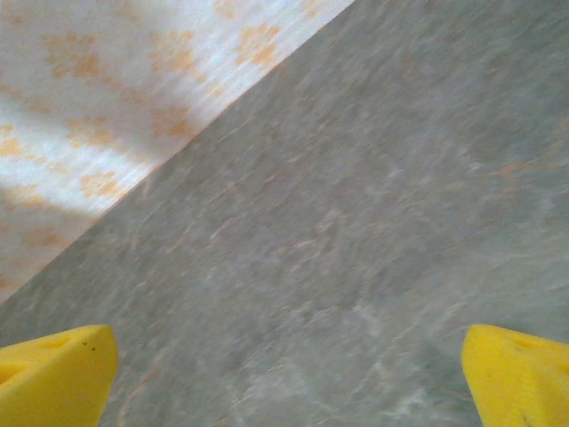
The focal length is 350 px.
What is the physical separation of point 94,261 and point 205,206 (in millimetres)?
211

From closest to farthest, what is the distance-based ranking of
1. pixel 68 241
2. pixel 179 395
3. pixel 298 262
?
pixel 298 262 < pixel 179 395 < pixel 68 241

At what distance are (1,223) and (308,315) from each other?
45.4 centimetres

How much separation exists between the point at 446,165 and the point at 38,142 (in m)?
0.44

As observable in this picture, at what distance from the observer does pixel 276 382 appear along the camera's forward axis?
295mm

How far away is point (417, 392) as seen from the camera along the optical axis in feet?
0.79

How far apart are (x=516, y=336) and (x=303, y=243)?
0.804 ft

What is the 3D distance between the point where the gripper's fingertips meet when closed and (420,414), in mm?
198

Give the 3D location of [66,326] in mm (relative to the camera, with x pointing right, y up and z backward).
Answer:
(-308, -160, -477)

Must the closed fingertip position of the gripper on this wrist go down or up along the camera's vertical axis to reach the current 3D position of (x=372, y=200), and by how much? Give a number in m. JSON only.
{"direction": "up", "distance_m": 0.044}

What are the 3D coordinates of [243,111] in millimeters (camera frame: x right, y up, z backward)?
(-55, 122, -427)

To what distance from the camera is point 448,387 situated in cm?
23.2

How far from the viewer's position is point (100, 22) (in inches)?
12.79

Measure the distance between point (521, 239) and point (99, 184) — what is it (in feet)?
1.60

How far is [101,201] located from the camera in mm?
504

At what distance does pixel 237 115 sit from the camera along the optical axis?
0.43m

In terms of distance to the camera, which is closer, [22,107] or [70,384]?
[70,384]

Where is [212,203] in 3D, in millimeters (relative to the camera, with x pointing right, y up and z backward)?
(-89, 8, -405)

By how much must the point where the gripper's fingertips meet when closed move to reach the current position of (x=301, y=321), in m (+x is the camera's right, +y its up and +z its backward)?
(0.012, -0.061, -0.208)

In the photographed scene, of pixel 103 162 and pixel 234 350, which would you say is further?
pixel 103 162

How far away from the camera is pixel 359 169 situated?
0.32 metres

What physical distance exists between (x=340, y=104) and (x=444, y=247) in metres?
0.18

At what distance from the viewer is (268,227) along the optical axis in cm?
35.1

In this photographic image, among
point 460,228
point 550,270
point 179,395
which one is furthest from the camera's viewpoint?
point 179,395

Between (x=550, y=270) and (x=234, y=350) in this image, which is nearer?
(x=550, y=270)

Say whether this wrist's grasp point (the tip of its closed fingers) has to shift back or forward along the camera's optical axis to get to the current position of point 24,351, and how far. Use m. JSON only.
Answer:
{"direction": "back", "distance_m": 0.019}

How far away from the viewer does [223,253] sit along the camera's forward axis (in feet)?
1.22
